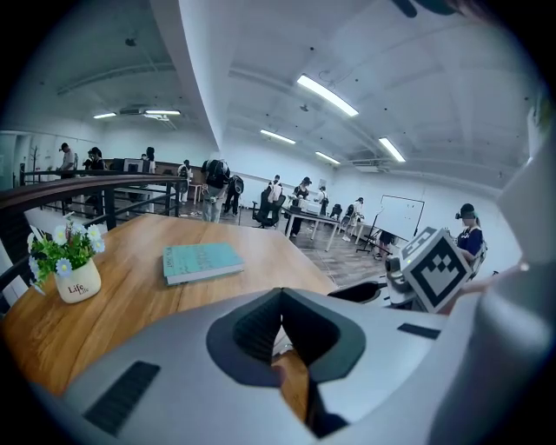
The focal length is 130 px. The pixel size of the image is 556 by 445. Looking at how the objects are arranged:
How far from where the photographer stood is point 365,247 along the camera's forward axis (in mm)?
3227

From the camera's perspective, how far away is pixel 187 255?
0.367m

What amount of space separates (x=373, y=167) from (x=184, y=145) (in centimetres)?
714.5

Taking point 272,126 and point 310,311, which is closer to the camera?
point 310,311

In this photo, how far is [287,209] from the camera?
2552mm

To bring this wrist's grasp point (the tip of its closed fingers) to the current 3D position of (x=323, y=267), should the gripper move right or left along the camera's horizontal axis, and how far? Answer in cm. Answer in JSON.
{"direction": "right", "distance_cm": 76.7}

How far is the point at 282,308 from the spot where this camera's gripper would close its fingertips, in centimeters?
2.2

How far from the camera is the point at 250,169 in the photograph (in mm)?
4977

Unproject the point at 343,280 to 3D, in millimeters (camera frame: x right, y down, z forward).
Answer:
(1009, 895, 1795)

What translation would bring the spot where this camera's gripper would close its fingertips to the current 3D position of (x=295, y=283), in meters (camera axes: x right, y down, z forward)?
(0.055, 0.165, 0.326)

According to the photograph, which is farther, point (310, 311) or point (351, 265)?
point (351, 265)

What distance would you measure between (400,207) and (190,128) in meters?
7.083

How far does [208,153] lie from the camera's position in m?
4.338

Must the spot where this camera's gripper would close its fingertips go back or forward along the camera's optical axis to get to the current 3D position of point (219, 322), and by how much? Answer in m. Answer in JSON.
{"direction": "back", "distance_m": 0.054}

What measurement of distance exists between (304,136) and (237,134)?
2.567 m

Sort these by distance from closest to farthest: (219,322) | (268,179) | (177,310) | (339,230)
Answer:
(219,322), (177,310), (339,230), (268,179)

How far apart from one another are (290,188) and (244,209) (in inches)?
85.39

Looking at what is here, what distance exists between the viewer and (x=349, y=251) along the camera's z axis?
3.129 meters

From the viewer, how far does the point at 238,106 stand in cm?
304.3

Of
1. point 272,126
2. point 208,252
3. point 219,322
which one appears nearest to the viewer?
point 219,322

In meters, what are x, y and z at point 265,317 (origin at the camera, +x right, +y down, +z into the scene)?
(-0.009, 0.068, 0.080)

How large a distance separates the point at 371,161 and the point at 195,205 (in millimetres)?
6641

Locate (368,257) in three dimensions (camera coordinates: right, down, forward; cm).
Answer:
(237.6, 93.0, 296.5)

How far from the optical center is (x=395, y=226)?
2.372 m

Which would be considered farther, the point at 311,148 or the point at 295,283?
the point at 311,148

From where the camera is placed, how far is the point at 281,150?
5.096m

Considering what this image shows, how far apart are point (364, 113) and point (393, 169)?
7.577 ft
